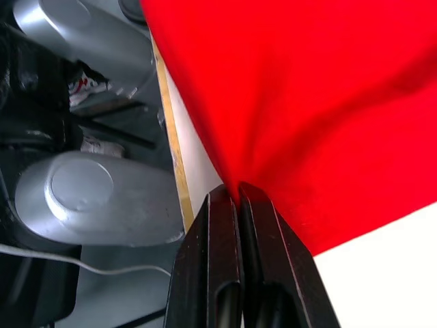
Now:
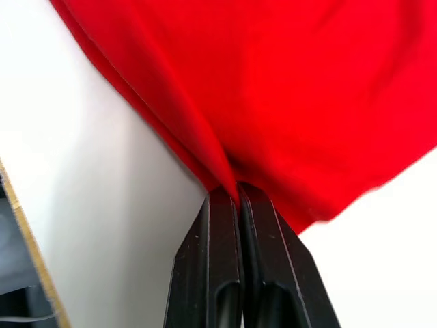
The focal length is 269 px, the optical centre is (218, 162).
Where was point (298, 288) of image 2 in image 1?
on the gripper
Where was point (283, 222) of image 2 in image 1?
on the gripper
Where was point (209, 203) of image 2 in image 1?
on the gripper
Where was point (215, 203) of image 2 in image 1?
on the gripper
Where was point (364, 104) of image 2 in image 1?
out of view
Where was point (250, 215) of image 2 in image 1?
on the gripper
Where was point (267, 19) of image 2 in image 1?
out of view
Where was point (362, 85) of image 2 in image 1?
out of view
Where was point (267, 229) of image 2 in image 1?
on the gripper
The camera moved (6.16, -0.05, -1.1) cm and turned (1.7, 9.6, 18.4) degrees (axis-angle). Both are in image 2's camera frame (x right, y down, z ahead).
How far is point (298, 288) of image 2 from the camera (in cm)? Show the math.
In image 1: it moves with the camera, so can't triangulate
Depth ≈ 5.6 cm
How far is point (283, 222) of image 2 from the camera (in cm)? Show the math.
In image 1: it moves with the camera, so can't triangulate
Depth ≈ 7.0 cm
